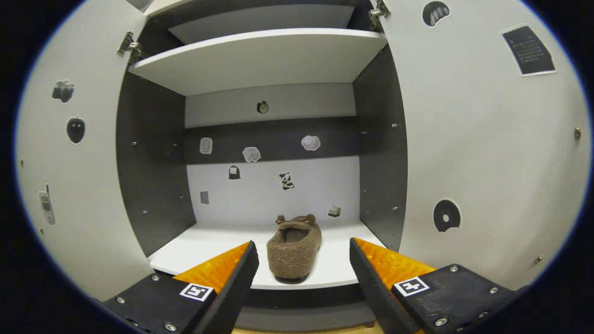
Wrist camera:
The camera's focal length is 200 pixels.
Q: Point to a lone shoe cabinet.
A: (268, 58)
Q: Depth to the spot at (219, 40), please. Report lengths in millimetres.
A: 239 millimeters.
